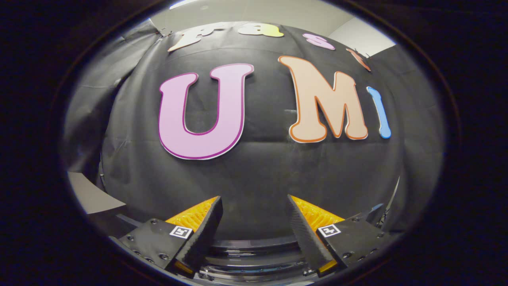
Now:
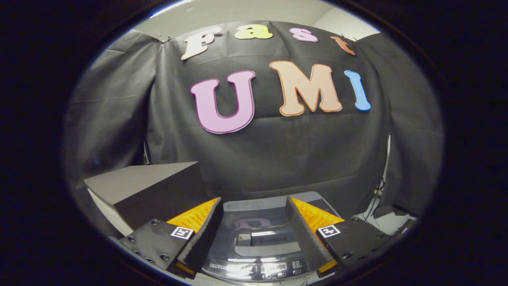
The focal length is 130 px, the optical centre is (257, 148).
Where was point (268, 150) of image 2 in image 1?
[257, 189]
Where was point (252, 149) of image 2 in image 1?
[234, 186]
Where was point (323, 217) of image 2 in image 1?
on the gripper
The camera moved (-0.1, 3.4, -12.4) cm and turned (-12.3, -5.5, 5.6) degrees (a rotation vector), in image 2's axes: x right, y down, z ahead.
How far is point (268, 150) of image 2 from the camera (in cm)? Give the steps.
In image 1: (257, 189)
Lens distortion: too large to triangulate
Depth ≈ 42.3 cm
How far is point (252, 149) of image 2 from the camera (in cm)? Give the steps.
In image 1: (234, 186)
Lens distortion: too large to triangulate
Depth ≈ 42.5 cm
